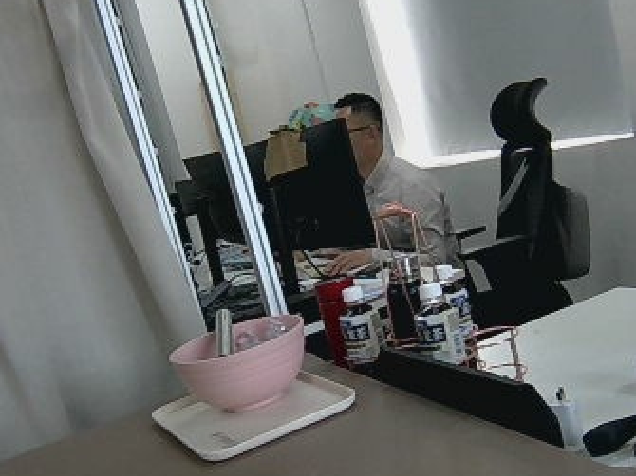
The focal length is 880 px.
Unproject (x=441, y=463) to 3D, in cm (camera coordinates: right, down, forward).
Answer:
(12.5, 22.9, 87.1)

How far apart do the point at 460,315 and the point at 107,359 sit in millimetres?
965

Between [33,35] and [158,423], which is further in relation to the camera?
[33,35]

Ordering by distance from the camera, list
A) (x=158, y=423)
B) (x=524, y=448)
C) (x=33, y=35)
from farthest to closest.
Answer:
(x=33, y=35) > (x=158, y=423) > (x=524, y=448)

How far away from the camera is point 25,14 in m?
1.95

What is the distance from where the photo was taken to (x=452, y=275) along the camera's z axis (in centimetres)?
126.7

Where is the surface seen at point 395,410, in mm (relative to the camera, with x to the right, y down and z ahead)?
(96, 214, 1071)

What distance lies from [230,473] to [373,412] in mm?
195

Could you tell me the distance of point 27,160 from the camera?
191.7 cm

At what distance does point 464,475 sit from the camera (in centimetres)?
83.2

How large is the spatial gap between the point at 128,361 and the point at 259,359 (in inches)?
33.10

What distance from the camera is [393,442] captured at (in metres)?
0.96

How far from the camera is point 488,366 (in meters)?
1.25

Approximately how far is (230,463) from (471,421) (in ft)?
0.96

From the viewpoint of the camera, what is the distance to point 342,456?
3.179 ft

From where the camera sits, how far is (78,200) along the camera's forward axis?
195.0 centimetres

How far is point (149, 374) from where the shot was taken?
1.97 meters

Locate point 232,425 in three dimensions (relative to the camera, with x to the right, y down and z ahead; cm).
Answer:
(-11.6, 25.4, 117.7)

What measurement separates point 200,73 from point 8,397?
33.93 inches

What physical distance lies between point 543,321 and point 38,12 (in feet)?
4.11

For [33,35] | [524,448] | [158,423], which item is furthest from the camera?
[33,35]

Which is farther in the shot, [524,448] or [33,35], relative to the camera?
[33,35]
